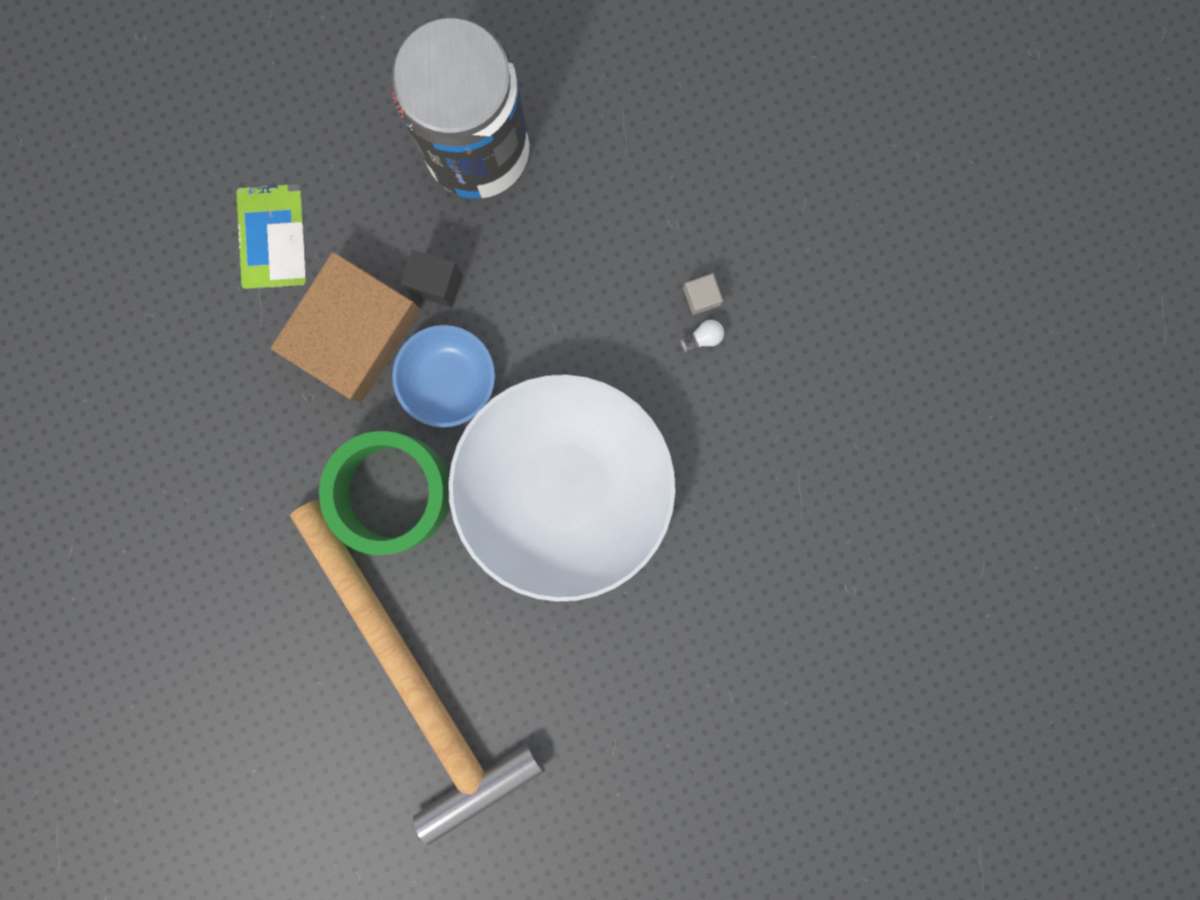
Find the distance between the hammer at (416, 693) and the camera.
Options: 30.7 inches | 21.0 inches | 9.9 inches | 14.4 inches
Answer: 30.7 inches
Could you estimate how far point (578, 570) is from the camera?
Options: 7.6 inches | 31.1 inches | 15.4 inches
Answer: 31.1 inches
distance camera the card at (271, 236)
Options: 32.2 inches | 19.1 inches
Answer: 32.2 inches
